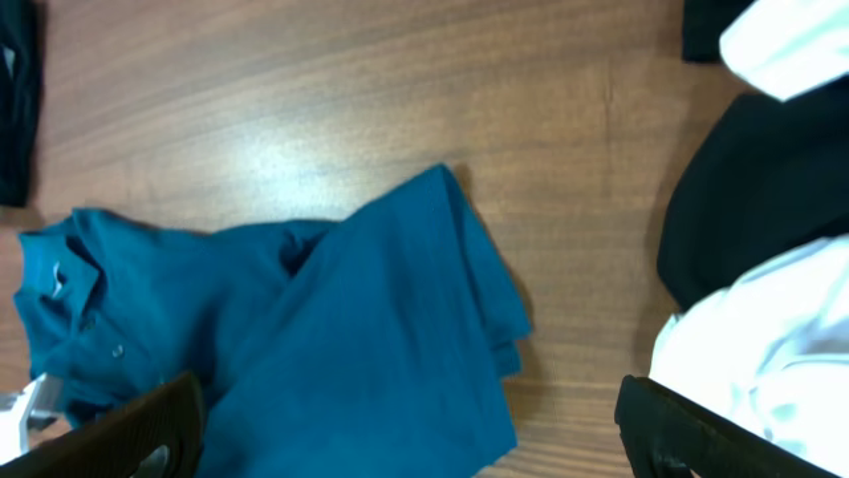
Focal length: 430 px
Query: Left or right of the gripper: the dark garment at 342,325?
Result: Left
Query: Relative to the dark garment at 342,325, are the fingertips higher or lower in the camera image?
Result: Lower
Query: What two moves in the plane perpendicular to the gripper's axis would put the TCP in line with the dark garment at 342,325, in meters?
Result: Left by 0.061 m, then down by 0.128 m
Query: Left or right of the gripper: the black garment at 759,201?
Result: Right
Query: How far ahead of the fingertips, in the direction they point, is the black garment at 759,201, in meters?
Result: 0.146 m
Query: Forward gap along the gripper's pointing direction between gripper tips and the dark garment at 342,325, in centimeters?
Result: 20.1 cm
